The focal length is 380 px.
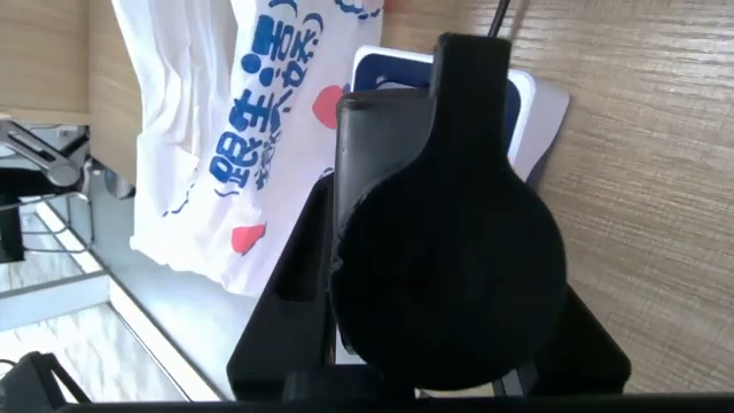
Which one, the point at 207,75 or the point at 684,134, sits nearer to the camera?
the point at 684,134

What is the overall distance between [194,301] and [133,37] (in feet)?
6.62

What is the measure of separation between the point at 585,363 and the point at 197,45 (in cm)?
36.6

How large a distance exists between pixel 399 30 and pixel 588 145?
0.456 ft

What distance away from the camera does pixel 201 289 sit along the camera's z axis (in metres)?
1.99

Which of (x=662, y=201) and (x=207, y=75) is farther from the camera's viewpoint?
(x=207, y=75)

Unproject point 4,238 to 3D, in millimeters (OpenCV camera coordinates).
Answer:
(-2304, 210, 2334)

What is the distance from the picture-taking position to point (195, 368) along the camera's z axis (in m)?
2.12

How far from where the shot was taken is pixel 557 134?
0.20m

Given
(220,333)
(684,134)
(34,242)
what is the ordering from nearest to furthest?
(684,134) → (220,333) → (34,242)

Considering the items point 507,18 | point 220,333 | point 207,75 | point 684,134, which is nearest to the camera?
point 684,134

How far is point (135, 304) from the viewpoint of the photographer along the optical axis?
254.1 centimetres

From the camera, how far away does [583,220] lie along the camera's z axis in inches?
7.67

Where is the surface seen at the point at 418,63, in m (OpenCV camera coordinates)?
(0.023, -0.064, 0.168)

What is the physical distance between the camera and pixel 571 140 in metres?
0.20

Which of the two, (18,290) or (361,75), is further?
(18,290)

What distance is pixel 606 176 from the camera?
187mm

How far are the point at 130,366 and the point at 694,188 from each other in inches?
124.30

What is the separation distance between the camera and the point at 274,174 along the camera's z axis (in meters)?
0.22

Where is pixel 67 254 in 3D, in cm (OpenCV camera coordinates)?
(-239.6, 39.3, 293.7)

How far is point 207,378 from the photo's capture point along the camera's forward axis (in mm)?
2069

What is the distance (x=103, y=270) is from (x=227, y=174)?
3277 mm

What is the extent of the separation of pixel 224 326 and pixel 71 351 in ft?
6.86
